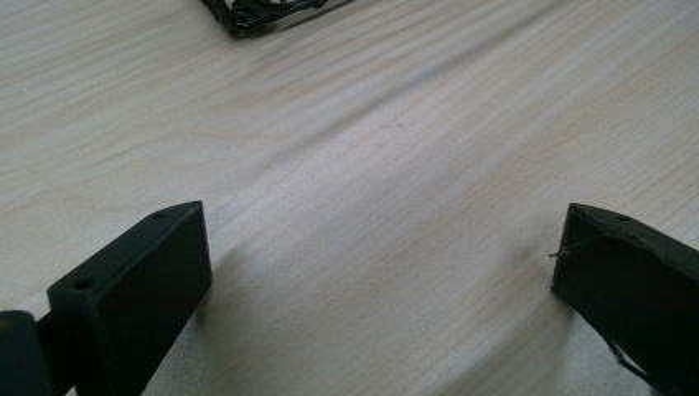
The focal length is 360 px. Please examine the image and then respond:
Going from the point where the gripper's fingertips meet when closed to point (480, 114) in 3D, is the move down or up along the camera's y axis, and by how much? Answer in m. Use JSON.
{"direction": "up", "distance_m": 0.037}

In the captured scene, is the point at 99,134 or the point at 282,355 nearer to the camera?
the point at 282,355

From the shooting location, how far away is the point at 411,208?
0.359 feet

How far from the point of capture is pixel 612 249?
0.067m

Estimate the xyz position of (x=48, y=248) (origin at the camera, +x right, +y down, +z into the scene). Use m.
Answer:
(-0.089, 0.015, 0.105)

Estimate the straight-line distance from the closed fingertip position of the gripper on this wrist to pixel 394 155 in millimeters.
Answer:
22

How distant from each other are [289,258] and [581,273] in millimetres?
72

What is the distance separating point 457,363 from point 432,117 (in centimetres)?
7.7

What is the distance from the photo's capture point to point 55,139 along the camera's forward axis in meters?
0.121

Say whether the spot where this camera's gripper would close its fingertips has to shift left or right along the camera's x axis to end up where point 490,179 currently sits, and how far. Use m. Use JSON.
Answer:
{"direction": "right", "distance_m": 0.035}

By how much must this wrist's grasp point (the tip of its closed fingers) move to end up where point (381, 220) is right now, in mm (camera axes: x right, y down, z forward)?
(0, -1, -6)

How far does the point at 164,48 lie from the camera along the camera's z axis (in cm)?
13.9

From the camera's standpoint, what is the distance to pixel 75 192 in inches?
4.43

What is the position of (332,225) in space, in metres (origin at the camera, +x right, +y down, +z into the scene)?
(-0.005, 0.008, 0.107)

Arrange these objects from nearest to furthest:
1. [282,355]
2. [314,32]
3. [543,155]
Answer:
[282,355] → [543,155] → [314,32]

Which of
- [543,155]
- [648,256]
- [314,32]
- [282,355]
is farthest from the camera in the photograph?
[314,32]

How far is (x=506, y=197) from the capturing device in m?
0.111

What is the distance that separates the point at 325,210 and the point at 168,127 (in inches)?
2.49

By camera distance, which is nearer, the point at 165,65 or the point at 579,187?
the point at 579,187

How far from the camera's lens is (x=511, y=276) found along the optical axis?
3.95 inches

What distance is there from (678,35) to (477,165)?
10.5 cm

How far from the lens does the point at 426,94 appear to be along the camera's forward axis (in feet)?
0.420

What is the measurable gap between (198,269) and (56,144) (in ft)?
0.276

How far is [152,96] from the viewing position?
129 millimetres

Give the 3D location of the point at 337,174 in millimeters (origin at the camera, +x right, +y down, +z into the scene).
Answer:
(-4, -8, 115)

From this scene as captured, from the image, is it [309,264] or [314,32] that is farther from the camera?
[314,32]

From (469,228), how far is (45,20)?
185mm
